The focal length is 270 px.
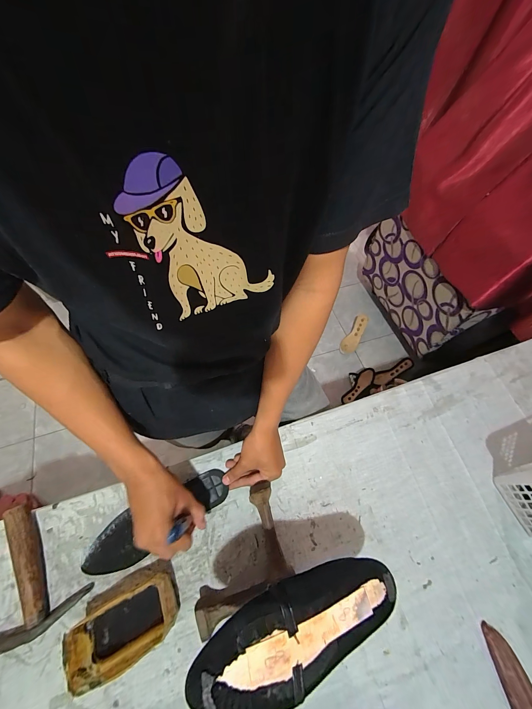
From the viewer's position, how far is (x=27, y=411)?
1.220 metres

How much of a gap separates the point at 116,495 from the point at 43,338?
1.006ft

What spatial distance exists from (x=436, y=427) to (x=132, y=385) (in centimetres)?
57.0

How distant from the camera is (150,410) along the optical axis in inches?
15.48

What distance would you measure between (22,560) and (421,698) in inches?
23.75

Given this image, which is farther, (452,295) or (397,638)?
(452,295)

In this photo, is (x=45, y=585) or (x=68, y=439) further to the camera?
(x=68, y=439)

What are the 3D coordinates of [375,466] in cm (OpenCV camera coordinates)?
(21.0, 21.4, 51.6)

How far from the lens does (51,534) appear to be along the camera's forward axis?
1.446 feet

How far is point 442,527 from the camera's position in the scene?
1.537 ft

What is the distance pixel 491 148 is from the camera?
2.543 ft

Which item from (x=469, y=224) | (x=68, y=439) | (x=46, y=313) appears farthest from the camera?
(x=68, y=439)

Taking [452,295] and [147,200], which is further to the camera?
[452,295]

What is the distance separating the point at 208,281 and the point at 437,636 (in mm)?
599

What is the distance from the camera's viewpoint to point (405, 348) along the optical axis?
4.840 ft

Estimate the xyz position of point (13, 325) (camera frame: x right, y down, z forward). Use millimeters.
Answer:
(-277, -32, 296)

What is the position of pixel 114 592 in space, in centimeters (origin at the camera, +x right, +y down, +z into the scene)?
(-23.4, 36.6, 41.5)

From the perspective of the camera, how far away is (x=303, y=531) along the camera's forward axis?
461 millimetres

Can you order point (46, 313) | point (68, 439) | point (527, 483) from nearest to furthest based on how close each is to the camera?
point (46, 313), point (527, 483), point (68, 439)

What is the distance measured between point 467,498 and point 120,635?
0.607 m

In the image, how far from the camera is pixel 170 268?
225 millimetres

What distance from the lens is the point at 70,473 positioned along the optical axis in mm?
1132

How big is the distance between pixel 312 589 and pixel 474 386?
0.532 metres
